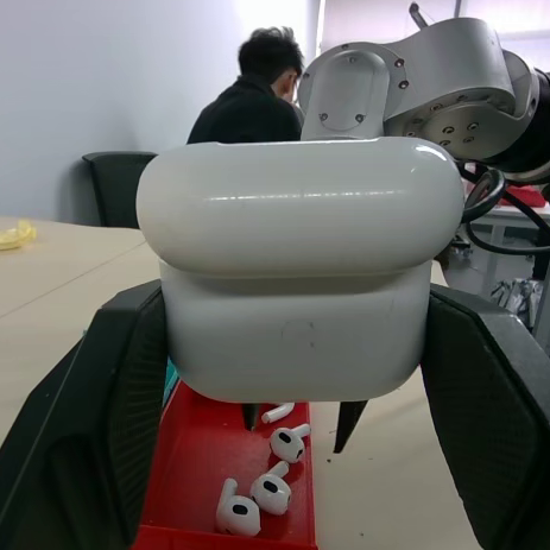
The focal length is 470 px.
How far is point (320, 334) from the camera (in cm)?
8.4
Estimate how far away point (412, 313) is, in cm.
8.4
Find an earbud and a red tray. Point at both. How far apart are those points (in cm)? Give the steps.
Earbud: at (236, 511), depth ≈ 21.0 cm
Red tray: at (204, 448), depth ≈ 26.9 cm
Difference in the image plane ≈ 2.2 cm
Depth difference = 26.9 - 21.0 = 5.9 cm
Distance = √(difference in the image plane² + depth difference²) = √(2.2² + 5.9²) = 6.3 cm
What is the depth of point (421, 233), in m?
0.074
